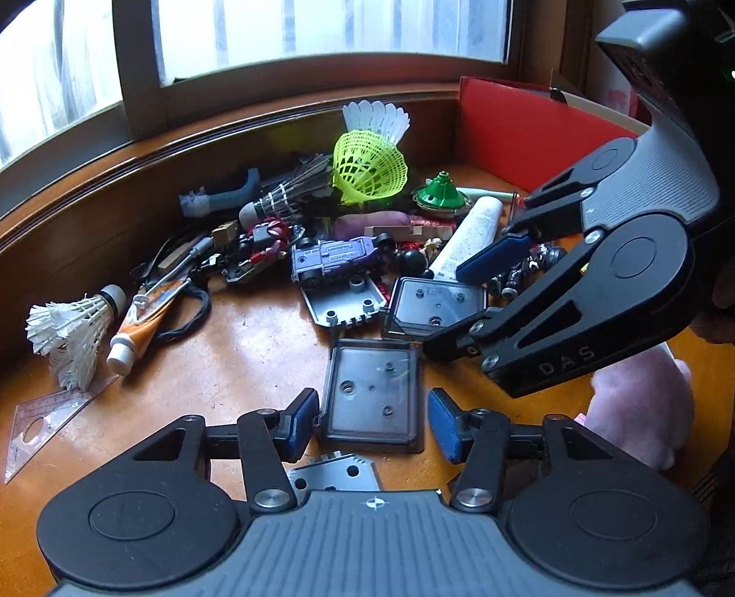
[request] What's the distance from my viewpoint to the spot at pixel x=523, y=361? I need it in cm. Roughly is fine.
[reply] 10 cm
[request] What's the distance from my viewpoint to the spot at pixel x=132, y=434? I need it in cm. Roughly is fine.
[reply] 15 cm
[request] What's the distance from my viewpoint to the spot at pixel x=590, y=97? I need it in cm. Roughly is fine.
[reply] 57 cm
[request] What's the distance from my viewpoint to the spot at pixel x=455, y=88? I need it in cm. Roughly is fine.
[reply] 40 cm
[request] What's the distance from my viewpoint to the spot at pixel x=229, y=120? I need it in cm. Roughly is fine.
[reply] 26 cm
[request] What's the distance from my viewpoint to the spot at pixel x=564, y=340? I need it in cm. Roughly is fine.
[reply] 9 cm
